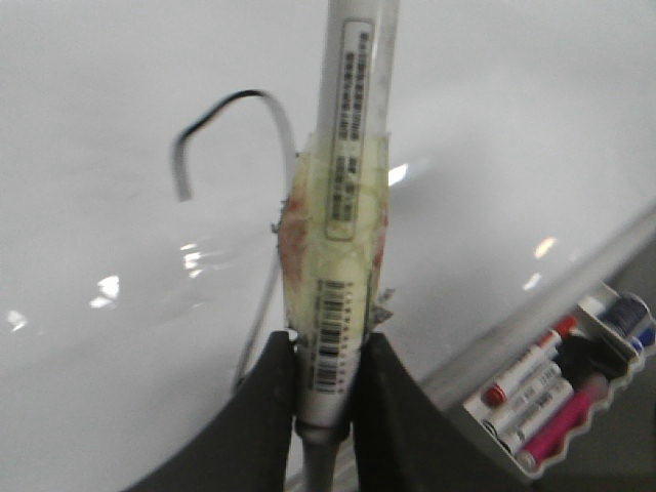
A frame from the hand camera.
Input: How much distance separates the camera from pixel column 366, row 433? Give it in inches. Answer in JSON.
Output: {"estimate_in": 3.6}
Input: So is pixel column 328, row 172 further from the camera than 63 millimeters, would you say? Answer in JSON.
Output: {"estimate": true}
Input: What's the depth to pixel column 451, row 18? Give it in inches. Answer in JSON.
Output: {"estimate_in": 10.9}
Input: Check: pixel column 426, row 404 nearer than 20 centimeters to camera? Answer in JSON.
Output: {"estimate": true}
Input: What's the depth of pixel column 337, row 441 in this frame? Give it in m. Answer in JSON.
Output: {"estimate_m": 0.100}
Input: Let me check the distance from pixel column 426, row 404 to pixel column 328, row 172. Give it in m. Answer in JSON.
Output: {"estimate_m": 0.042}
